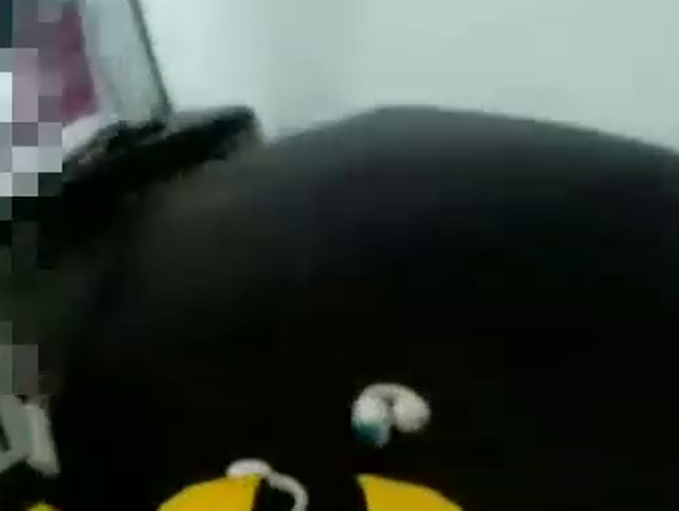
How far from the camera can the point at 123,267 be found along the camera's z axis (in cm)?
35.5

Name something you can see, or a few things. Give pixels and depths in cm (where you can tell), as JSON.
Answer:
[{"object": "black table", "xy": [571, 321], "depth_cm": 18.0}, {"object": "dark screen", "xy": [131, 41]}]

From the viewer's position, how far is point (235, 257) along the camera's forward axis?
1.038 feet

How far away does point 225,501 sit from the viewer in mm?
83

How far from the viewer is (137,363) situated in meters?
0.221

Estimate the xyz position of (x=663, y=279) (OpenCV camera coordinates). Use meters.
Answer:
(0.182, 0.010, 0.186)

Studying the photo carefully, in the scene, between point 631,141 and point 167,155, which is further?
point 167,155

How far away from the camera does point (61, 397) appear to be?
0.206 meters

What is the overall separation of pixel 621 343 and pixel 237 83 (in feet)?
3.990

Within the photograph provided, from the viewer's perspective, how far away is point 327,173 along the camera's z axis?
1.477 feet

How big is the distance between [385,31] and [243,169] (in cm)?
36.0

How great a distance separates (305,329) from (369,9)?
2.114 feet

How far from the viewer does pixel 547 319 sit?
18.6 centimetres

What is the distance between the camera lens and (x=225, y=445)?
0.160 metres

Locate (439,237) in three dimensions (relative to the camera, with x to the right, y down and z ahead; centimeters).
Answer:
(6.7, -1.2, 27.8)

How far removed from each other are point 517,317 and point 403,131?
1.335ft

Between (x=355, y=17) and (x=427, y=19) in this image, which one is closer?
(x=427, y=19)

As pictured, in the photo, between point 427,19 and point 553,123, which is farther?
point 427,19
